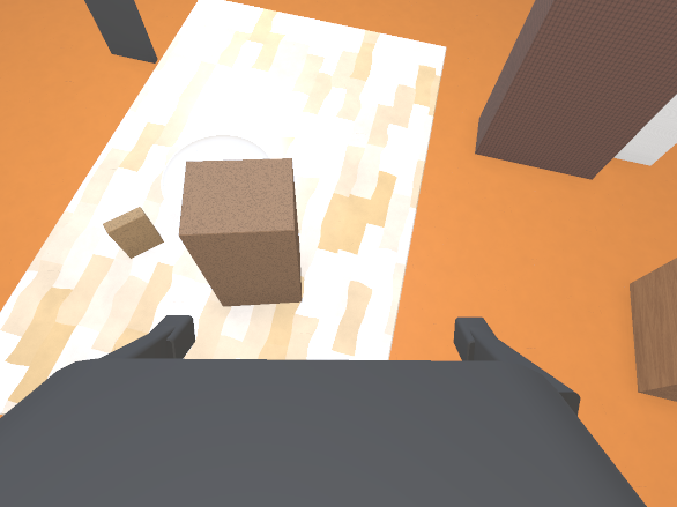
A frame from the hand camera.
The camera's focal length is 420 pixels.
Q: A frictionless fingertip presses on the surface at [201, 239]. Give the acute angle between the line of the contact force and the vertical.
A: 88°
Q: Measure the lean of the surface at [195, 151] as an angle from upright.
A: 73°
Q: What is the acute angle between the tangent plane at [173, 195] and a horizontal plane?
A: 19°
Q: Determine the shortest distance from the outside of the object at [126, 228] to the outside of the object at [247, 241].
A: 9.9 centimetres
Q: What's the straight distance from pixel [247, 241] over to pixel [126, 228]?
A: 25.2 centimetres
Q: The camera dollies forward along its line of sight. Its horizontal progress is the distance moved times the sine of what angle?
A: 25°
